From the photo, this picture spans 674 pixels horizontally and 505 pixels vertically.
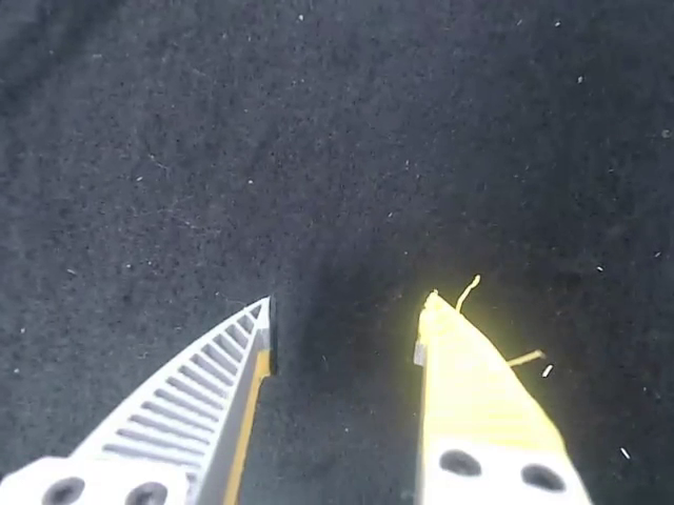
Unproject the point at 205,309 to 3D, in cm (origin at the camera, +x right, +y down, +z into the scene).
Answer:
(-3.6, 1.9, 14.4)

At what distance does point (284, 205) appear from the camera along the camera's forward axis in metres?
0.143

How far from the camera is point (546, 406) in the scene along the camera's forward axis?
0.486 feet

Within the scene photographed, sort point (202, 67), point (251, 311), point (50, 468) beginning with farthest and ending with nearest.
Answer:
point (202, 67), point (251, 311), point (50, 468)

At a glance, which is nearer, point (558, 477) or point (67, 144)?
point (558, 477)

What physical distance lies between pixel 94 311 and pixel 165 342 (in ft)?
0.076

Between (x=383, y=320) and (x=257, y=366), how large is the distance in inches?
1.92

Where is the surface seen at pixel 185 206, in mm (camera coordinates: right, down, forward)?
(-41, -12, 142)

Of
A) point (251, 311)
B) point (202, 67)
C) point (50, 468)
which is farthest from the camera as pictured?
point (202, 67)

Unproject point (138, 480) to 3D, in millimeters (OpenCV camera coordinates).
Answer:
(-26, 33, 69)

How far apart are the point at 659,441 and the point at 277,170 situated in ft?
0.478

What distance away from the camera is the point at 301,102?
0.141m

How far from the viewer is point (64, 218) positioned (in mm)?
142

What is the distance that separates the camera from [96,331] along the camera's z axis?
14.4 cm

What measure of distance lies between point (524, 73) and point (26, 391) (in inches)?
6.97

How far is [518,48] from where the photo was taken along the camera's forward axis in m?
0.142

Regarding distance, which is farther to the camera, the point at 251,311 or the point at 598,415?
the point at 598,415

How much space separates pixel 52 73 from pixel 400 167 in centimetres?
10.5

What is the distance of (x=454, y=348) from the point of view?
104 millimetres

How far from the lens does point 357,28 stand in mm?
141

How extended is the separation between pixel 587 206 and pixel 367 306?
0.239ft

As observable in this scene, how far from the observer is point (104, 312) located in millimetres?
144

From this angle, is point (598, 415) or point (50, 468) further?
point (598, 415)
